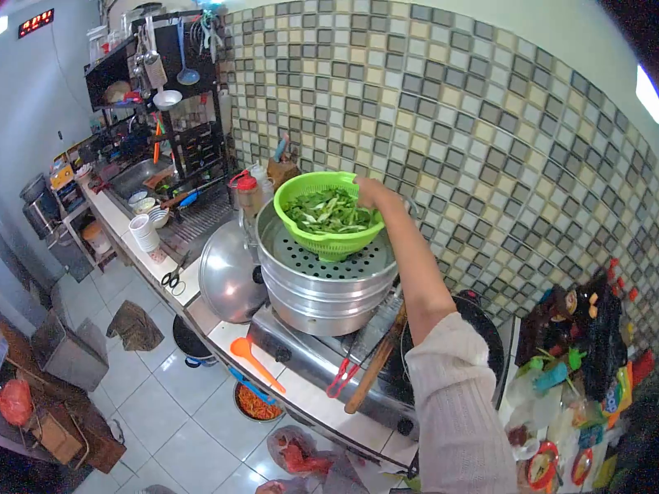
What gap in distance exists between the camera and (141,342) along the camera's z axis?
4.125 feet

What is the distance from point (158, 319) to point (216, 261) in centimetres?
120.4

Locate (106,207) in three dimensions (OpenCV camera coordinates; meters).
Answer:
(-1.956, -0.381, 1.582)

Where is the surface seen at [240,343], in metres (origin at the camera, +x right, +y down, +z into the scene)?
(-0.282, 0.312, 0.739)

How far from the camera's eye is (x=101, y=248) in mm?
1498

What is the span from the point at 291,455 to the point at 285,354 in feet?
2.141

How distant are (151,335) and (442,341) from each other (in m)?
1.759

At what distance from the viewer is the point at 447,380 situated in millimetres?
204

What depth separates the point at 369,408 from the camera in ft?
1.927

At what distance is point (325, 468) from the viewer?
91.7 cm

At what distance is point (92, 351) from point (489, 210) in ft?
7.988

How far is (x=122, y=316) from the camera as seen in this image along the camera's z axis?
4.555 ft

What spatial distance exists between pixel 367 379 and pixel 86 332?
2205mm

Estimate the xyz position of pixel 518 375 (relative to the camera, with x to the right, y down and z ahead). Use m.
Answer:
(0.593, 0.379, 0.538)

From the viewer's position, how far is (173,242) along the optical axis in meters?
0.798

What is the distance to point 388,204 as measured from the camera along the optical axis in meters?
0.404

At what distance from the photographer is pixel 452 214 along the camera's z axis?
66.7 cm

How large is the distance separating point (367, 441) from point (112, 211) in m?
2.407
